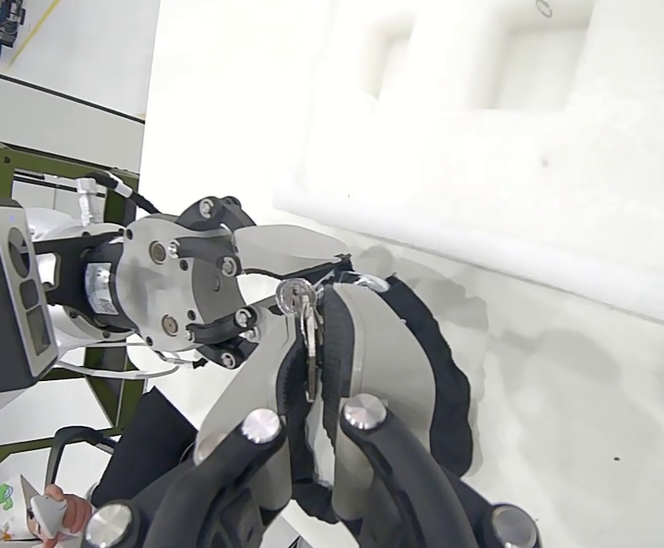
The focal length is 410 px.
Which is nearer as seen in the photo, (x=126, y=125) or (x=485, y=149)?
(x=485, y=149)

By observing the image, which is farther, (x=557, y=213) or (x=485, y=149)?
(x=485, y=149)

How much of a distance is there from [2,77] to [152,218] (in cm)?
177.2

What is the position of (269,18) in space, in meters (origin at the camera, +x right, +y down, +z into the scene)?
(-0.060, -0.235, 0.389)

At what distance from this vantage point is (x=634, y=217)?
16.1 cm

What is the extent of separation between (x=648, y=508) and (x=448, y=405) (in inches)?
4.19

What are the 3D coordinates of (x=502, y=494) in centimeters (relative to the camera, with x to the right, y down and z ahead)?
(9.9, 12.9, 22.1)

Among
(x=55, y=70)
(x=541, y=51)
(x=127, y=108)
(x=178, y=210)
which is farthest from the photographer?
(x=55, y=70)

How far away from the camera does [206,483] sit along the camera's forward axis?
0.07 metres

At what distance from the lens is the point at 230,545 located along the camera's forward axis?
0.07 meters

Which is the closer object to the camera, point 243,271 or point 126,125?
point 243,271

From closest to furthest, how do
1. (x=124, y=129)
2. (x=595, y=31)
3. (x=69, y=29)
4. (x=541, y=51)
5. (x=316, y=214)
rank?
(x=595, y=31) < (x=541, y=51) < (x=316, y=214) < (x=124, y=129) < (x=69, y=29)

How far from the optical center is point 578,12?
18.4 cm

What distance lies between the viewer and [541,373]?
213mm

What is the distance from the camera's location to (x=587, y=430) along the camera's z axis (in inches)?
7.68

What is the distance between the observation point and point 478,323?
0.24 metres

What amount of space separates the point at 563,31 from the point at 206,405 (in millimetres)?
457

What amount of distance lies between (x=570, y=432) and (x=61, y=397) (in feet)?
11.16

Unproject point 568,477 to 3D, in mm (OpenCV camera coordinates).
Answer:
(124, 107, 199)

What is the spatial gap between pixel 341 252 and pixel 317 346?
2.46 inches

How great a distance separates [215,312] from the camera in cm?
20.9

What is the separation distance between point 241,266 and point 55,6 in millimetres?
5125

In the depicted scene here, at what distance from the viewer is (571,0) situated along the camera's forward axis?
0.18 metres
